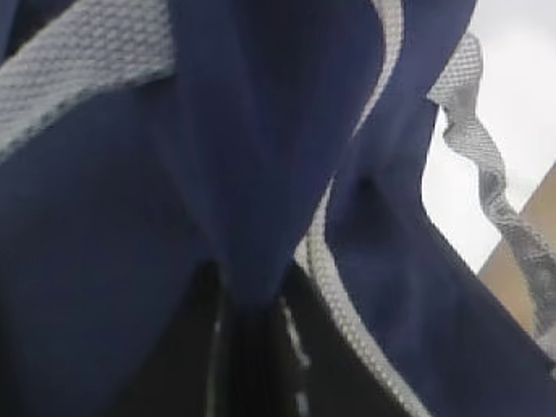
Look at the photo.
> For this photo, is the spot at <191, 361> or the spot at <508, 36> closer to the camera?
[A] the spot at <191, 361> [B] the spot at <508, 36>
A
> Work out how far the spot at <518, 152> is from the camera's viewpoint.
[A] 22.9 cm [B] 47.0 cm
B
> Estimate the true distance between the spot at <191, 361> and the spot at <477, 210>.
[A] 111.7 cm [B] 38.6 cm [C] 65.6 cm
B
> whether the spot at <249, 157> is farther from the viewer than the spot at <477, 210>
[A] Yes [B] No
B
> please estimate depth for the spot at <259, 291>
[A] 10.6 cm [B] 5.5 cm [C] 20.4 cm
A
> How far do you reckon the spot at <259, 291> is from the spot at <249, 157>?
1.9 cm
